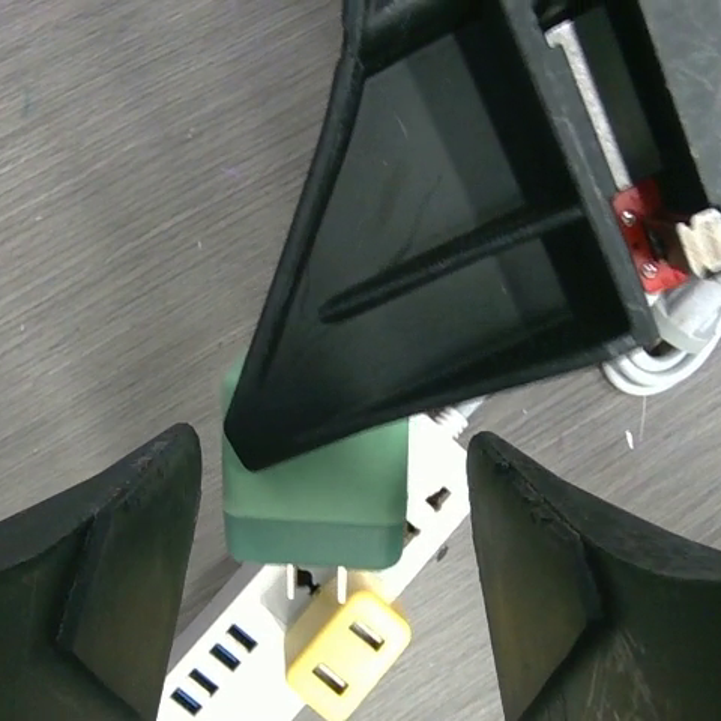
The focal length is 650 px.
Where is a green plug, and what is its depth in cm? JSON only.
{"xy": [313, 511], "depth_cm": 13.6}
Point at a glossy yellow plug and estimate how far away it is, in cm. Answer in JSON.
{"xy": [358, 645], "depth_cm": 20.6}
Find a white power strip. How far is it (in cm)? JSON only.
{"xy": [224, 679], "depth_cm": 24.5}
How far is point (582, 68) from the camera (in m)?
0.098
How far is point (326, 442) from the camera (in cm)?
12.5
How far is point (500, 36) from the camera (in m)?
0.094
